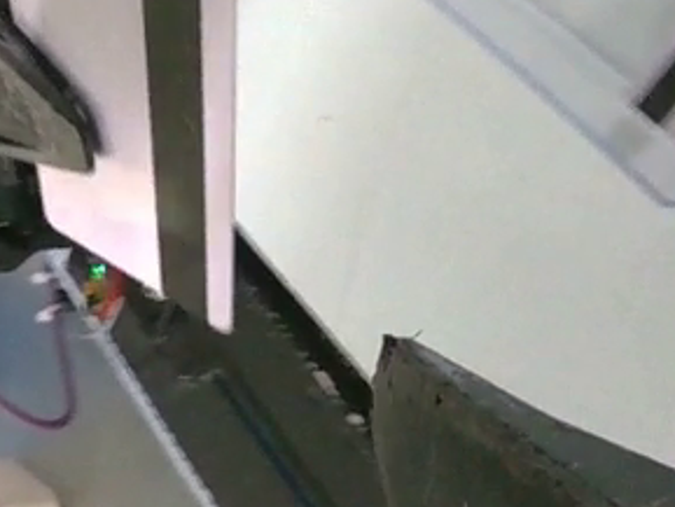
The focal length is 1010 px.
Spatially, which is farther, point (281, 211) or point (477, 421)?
point (281, 211)

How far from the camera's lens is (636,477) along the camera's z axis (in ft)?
0.327

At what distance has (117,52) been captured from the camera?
0.177m

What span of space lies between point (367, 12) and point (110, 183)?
310mm

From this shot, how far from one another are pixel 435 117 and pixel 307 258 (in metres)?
0.104

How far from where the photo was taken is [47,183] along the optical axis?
21.6cm

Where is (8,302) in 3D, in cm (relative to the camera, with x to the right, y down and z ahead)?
(-25.2, 3.8, 74.3)

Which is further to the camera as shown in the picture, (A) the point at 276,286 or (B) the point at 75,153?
(A) the point at 276,286

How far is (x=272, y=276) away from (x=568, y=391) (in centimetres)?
17.4

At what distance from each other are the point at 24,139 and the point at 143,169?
0.094ft

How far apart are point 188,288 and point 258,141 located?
34.8 cm

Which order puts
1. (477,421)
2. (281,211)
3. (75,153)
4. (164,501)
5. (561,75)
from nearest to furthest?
(477,421)
(75,153)
(561,75)
(281,211)
(164,501)

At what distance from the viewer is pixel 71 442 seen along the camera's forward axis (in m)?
0.691

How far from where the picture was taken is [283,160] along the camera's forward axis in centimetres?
53.4

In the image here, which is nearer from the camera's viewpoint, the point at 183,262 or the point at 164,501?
the point at 183,262

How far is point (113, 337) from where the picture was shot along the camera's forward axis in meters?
0.646

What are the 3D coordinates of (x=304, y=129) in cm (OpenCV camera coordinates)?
(-1.8, -6.3, 52.2)

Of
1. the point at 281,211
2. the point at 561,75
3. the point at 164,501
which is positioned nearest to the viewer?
the point at 561,75

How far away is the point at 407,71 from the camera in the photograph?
474 mm

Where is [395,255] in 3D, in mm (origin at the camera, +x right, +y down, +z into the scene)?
(24, 1, 484)

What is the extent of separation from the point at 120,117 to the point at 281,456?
0.379 meters

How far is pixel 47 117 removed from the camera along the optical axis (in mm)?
191

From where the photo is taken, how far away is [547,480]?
98 mm
